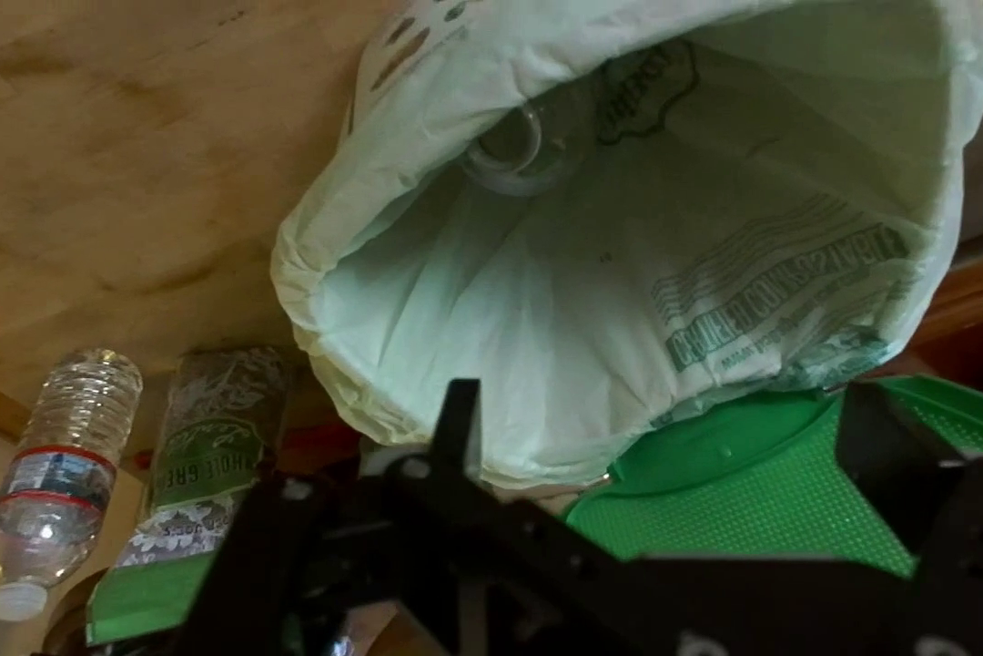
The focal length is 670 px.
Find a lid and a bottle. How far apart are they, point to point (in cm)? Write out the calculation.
Lid: pixel (19, 598), depth ~ 40.8 cm
Bottle: pixel (51, 499), depth ~ 43.0 cm
Difference in the image plane ~ 5.5 cm
Depth difference = 43.0 - 40.8 = 2.2 cm
Total distance = sqrt(difference in the image plane**2 + depth difference**2) = sqrt(5.5**2 + 2.2**2) = 5.9 cm
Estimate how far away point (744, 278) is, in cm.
32.0
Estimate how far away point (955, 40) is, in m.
0.232
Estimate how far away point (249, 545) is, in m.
0.095
